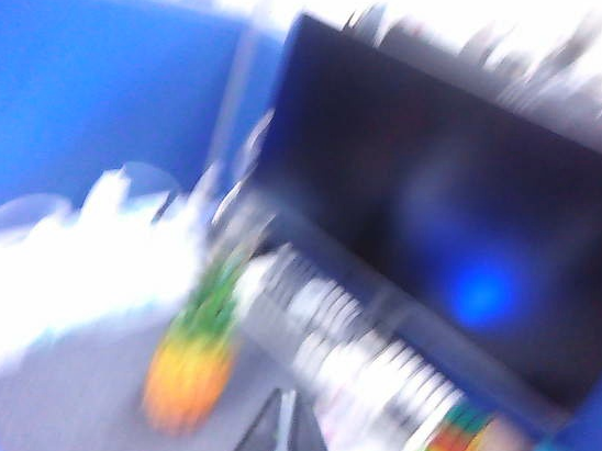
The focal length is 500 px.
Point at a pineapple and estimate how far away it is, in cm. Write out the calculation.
Pixel: (192, 358)
Edges: (167, 330), (232, 362)
Span in the image = √((232 - 167)² + (362 - 330)²) = 72 px
Actual span ≈ 9.5 cm
Depth = focal length × actual span / span in the image = 500 × 9.5 / 72 = 66.0 cm
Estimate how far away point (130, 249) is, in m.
0.917
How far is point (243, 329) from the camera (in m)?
0.845
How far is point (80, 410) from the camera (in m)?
0.622
